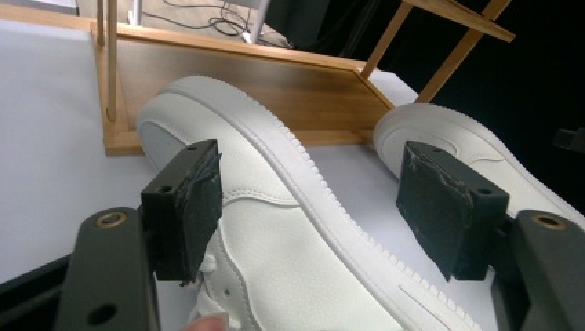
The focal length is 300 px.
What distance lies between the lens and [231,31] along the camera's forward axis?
219.5 centimetres

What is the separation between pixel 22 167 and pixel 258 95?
0.259 meters

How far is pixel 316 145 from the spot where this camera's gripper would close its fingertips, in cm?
26.4

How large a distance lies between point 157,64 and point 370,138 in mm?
298

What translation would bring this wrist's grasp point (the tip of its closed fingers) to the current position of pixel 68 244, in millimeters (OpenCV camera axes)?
(-154, 44, 78)

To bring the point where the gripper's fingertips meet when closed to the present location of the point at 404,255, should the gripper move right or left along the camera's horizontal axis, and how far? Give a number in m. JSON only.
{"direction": "right", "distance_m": 0.103}

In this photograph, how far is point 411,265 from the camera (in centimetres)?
29.4

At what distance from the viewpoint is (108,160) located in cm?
24.6

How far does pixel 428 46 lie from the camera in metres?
1.346

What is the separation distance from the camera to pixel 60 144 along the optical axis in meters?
0.239

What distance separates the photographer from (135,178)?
0.245 m

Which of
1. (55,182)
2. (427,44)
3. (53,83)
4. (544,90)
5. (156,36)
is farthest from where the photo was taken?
(427,44)

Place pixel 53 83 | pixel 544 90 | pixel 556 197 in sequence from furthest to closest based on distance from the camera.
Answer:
pixel 544 90
pixel 556 197
pixel 53 83

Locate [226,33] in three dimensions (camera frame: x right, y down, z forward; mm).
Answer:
(-471, -948, 2142)

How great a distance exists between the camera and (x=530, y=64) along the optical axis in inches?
41.38

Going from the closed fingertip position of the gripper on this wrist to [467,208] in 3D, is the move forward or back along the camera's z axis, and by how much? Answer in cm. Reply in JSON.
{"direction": "back", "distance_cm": 4.1}

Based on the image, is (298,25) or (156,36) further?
(298,25)

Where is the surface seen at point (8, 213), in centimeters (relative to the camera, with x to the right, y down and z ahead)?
(-18.2, 3.0, 19.1)

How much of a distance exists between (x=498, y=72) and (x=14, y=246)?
140.0cm

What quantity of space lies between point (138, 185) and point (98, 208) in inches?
1.35

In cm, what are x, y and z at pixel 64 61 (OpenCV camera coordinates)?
(-23.6, -10.8, 30.7)

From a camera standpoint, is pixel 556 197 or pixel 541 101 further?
pixel 541 101

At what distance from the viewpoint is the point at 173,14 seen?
6.638 ft

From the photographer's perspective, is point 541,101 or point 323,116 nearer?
point 323,116

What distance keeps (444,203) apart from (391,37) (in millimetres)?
535

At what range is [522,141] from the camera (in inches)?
42.89

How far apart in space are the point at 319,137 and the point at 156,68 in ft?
0.703
